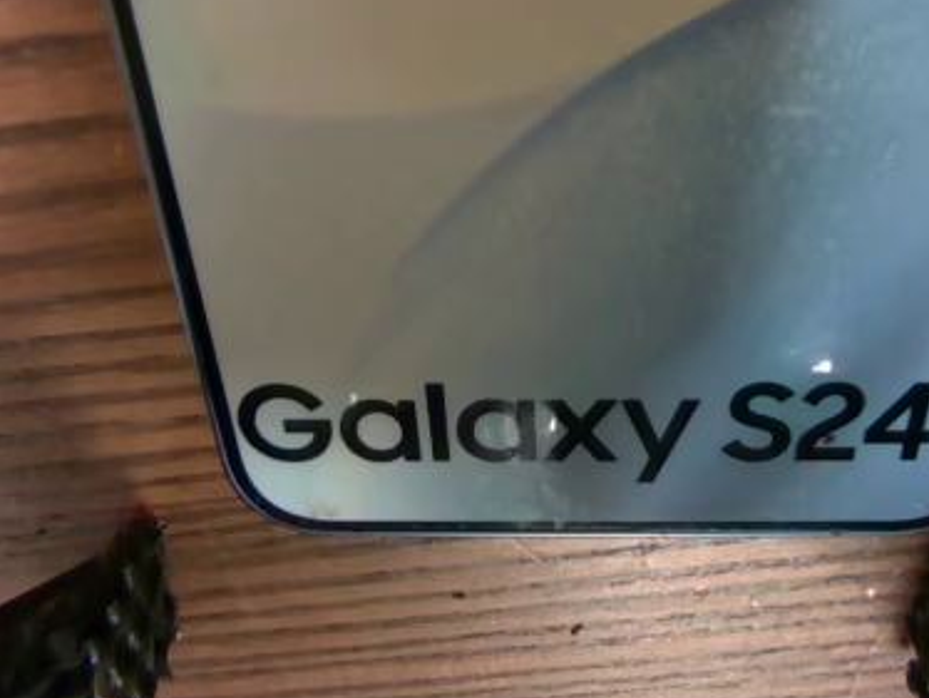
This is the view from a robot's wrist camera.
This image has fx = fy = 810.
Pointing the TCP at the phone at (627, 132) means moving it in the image up.
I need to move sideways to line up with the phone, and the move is 7 millimeters to the right.
